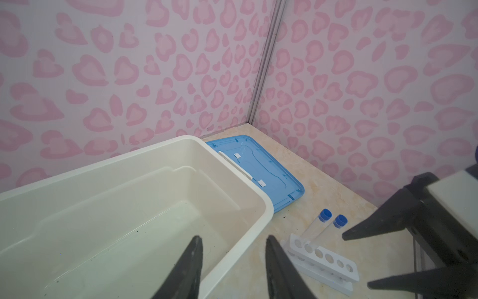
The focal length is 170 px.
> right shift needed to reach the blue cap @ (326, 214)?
Yes.
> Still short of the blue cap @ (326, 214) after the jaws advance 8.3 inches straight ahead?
No.
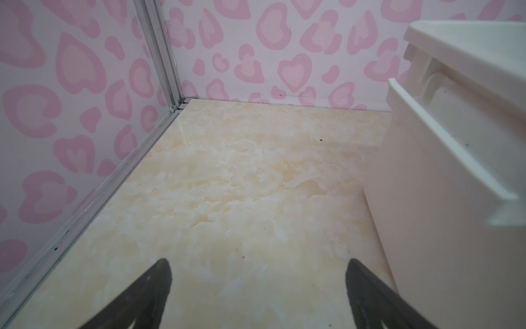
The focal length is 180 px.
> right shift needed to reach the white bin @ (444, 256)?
Yes.
